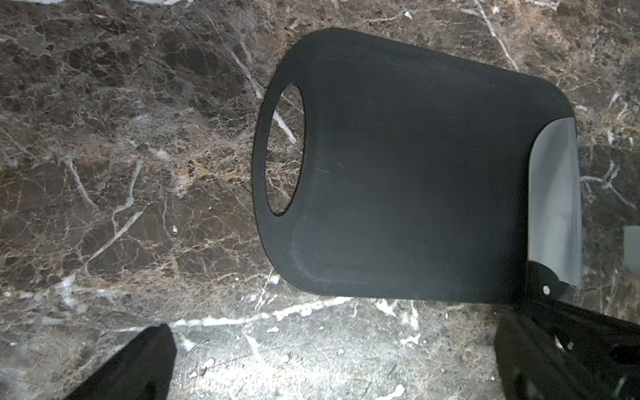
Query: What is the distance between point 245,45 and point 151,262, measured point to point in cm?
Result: Approx. 16.9 cm.
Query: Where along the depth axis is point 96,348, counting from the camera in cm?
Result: Approx. 23.4 cm.
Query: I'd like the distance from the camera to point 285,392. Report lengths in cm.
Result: Approx. 26.3 cm.
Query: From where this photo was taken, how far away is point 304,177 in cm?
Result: Approx. 26.1 cm.
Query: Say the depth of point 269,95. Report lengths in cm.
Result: Approx. 25.4 cm.
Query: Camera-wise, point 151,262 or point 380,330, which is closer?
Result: Point 151,262.
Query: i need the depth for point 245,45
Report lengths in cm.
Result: Approx. 25.0 cm.
